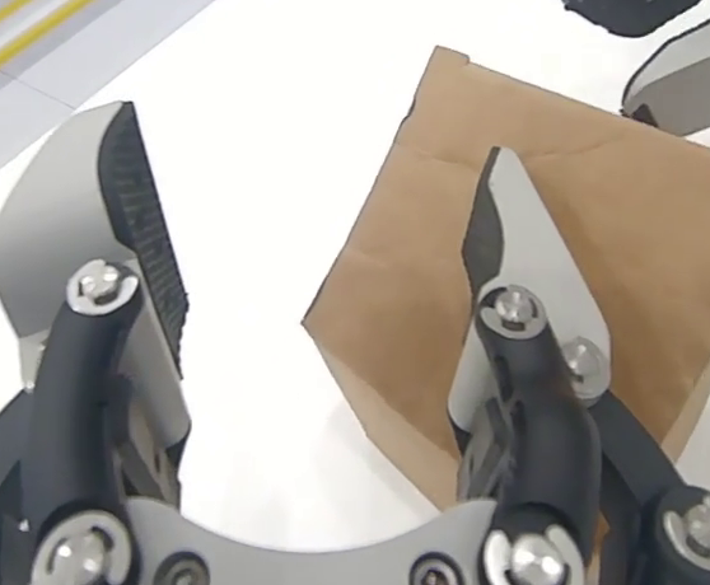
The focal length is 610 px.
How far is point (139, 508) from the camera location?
0.069 metres

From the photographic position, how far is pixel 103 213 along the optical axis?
8.9 cm

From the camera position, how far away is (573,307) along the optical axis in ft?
0.306

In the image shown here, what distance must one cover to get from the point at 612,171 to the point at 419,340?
56 mm

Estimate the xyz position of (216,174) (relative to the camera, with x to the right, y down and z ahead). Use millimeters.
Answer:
(-73, -62, 318)

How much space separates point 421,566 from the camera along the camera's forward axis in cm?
6.9

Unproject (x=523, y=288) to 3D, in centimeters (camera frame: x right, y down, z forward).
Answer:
(2.5, -0.1, 9.4)

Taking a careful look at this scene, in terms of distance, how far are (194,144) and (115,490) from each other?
11.57 inches

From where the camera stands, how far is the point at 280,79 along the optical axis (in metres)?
0.353

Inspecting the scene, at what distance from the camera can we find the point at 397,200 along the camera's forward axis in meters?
0.150

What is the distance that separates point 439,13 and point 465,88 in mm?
246

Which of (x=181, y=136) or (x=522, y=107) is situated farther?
(x=181, y=136)

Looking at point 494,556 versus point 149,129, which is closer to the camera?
point 494,556

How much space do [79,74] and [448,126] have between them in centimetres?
169.8

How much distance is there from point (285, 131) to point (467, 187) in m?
0.204

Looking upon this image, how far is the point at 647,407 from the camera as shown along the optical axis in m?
0.122

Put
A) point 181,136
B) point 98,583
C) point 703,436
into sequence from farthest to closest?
point 181,136, point 703,436, point 98,583

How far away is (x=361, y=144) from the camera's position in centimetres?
30.7

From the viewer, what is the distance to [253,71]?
1.189 feet

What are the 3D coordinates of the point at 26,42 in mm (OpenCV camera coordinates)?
(-1039, -770, 1724)

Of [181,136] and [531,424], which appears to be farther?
[181,136]

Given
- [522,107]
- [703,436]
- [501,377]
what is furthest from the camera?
[703,436]

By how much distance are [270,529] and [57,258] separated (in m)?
0.157
